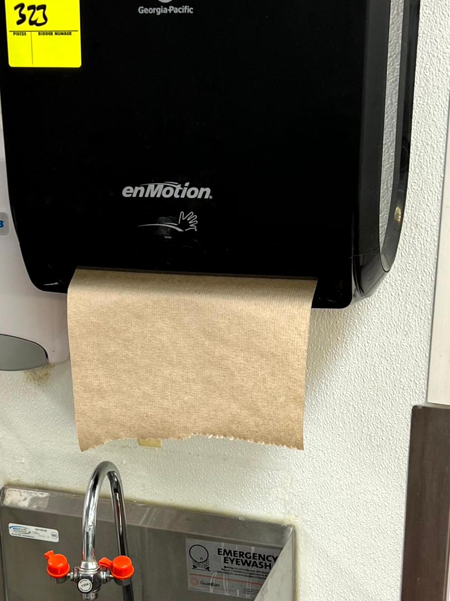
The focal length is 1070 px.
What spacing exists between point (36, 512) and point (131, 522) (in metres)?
0.15

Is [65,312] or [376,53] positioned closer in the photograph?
[376,53]

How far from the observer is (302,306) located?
1124 millimetres

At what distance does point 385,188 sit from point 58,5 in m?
0.36

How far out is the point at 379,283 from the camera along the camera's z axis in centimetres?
123

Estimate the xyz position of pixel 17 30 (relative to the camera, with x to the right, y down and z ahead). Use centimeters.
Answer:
(-21, -27, 110)

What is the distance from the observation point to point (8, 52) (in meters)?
1.11

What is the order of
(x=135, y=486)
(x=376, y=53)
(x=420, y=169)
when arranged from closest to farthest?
(x=376, y=53) → (x=420, y=169) → (x=135, y=486)

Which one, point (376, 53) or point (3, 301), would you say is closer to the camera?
point (376, 53)

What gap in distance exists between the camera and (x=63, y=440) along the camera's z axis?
145 centimetres

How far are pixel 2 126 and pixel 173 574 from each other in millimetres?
617

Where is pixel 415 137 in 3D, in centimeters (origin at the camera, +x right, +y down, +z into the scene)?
(20, -17, 121)

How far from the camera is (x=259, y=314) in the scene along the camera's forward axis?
1.14 m

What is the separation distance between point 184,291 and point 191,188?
130 millimetres

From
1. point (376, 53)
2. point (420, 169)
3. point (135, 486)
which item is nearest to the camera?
point (376, 53)

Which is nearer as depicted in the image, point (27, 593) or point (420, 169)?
point (420, 169)

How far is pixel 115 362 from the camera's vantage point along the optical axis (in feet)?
3.94

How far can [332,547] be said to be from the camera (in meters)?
1.36

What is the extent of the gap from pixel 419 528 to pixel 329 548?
122 millimetres

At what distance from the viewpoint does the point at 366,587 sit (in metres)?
1.36

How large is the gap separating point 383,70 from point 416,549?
59 centimetres

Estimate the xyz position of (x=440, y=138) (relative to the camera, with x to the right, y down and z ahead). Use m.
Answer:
(0.23, -0.17, 1.20)

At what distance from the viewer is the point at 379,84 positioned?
40.5 inches
